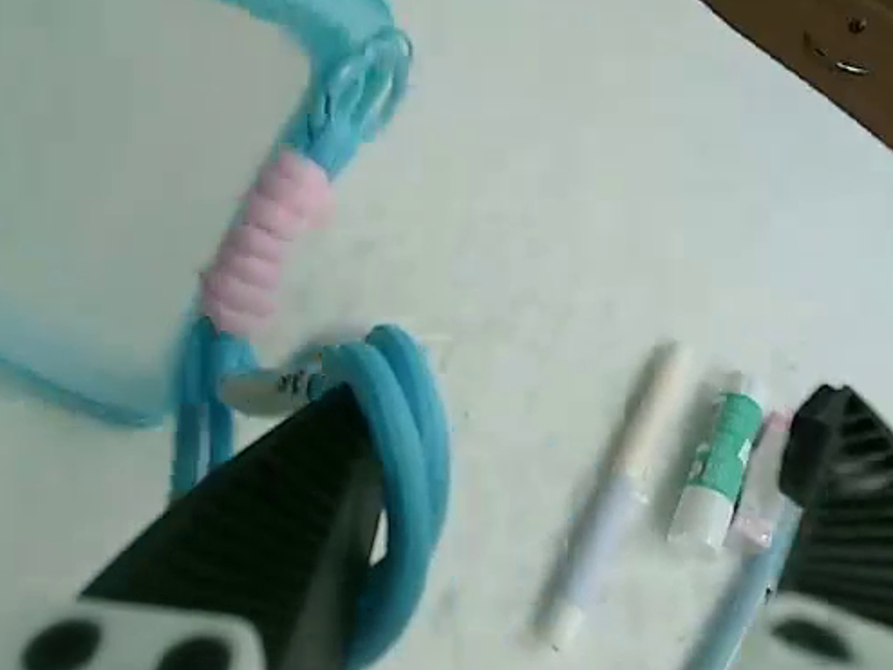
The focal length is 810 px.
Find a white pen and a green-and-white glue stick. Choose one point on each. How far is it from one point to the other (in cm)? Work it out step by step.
White pen: at (622, 492), depth ≈ 32.3 cm
Green-and-white glue stick: at (698, 528), depth ≈ 31.4 cm
Offset in the image plane ≈ 3.0 cm
Depth offset = 32.3 - 31.4 = 0.9 cm
Straight-line distance = sqrt(offset in the image plane^2 + depth offset^2) = sqrt(3.0^2 + 0.9^2) = 3.1 cm
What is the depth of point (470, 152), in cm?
38.8
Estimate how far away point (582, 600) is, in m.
0.30
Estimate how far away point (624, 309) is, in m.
0.37
